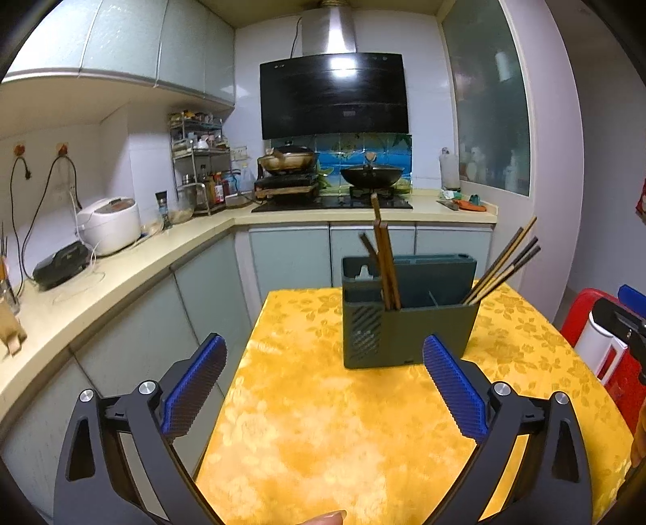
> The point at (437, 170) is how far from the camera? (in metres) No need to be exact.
1.34 m
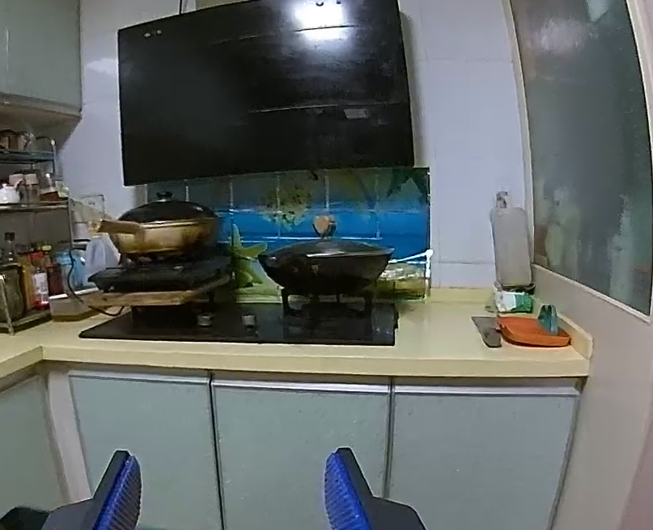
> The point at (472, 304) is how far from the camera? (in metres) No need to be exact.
1.34 m
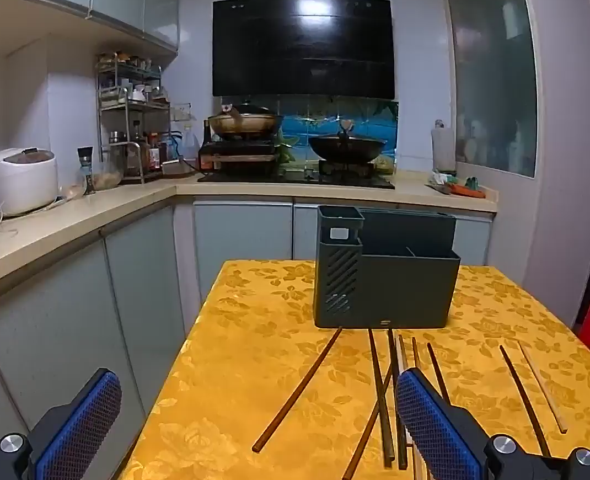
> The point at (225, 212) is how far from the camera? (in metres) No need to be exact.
1.18 m
